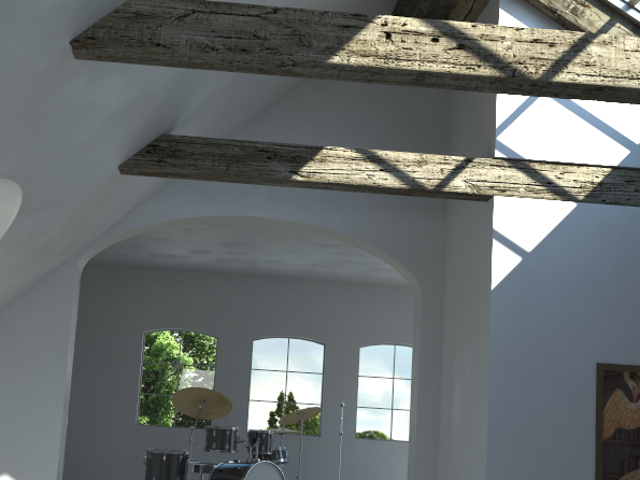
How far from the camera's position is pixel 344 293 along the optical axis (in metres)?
12.4

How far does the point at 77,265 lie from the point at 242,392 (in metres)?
5.38

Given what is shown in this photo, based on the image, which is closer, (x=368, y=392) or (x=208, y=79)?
(x=208, y=79)

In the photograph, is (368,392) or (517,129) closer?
(517,129)

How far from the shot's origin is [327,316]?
12.3 meters

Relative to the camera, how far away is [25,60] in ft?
12.4

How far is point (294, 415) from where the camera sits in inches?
405

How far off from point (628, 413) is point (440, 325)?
1670 millimetres

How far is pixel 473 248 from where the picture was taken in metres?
6.44

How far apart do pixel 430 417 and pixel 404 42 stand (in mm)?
3681

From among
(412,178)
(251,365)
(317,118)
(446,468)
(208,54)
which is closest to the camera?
(208,54)

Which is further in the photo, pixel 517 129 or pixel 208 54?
pixel 517 129

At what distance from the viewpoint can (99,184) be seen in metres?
5.89

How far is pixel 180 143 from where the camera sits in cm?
591

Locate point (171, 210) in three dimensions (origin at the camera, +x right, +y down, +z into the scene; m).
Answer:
(-1.11, -0.22, 7.11)

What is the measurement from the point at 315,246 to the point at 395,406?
10.4ft

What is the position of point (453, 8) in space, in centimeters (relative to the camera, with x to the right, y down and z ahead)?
(94, -164, 691)

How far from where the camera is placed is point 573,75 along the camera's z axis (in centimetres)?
412

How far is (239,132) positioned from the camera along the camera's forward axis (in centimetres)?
727

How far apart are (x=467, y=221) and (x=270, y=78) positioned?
1.68 m

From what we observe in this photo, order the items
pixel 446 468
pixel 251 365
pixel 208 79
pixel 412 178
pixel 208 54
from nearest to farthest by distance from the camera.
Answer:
pixel 208 54, pixel 208 79, pixel 412 178, pixel 446 468, pixel 251 365

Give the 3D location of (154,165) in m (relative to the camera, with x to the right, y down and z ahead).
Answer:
(-1.02, -0.46, 5.88)

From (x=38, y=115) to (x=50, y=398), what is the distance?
3.05 m
